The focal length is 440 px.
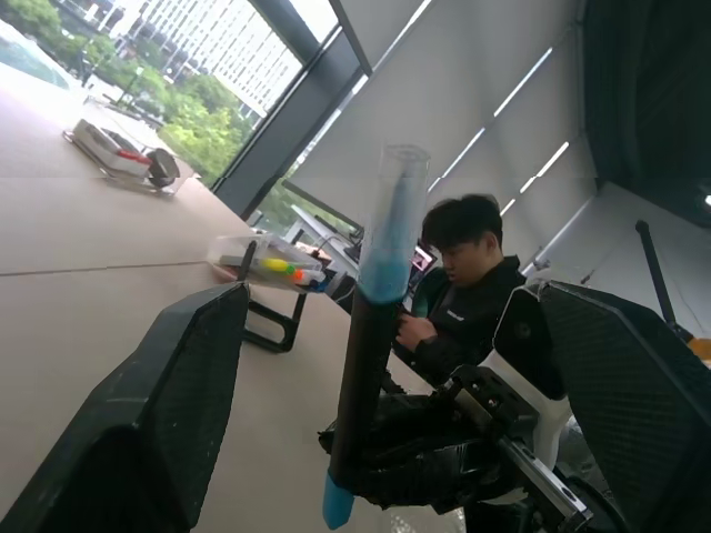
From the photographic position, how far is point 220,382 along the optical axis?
0.267 ft

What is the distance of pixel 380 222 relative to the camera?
95 mm

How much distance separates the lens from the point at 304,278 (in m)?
0.43

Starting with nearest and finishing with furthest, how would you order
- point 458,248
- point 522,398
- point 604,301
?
point 604,301, point 522,398, point 458,248

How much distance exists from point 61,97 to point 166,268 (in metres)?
0.39

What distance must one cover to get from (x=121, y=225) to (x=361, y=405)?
37.9 centimetres

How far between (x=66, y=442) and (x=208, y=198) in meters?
0.70

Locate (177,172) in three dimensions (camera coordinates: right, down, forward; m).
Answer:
(-0.234, -0.128, 0.583)

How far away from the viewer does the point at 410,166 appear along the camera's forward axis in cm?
8.8

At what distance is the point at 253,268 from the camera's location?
43.7 centimetres

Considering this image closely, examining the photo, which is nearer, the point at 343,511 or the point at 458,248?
the point at 343,511

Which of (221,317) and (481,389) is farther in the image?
(481,389)

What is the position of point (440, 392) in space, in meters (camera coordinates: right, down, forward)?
(0.041, 0.058, 0.203)

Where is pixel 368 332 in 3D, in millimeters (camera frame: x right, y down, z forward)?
(4, 16, 108)

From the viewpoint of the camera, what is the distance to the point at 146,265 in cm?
38.6

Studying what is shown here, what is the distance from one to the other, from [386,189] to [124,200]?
18.23 inches

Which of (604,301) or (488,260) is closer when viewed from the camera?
(604,301)

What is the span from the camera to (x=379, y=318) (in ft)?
0.34

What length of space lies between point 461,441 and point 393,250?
0.363 ft

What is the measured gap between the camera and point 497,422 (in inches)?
6.99

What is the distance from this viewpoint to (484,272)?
102.7 centimetres

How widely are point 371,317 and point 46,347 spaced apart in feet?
0.70

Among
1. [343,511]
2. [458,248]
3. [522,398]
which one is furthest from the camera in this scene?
[458,248]
